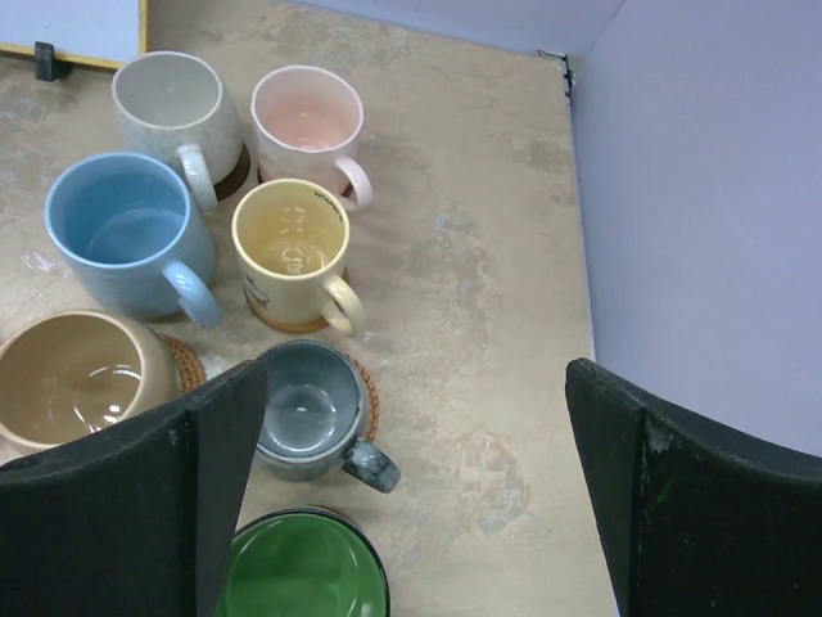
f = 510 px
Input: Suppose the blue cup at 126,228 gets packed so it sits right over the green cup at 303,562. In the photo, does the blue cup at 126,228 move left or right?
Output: Right.
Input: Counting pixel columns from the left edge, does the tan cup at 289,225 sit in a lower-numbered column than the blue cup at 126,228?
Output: No.
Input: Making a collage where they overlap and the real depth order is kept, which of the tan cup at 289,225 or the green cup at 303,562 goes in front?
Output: The green cup.
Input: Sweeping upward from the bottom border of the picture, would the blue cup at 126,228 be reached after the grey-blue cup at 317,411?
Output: Yes.
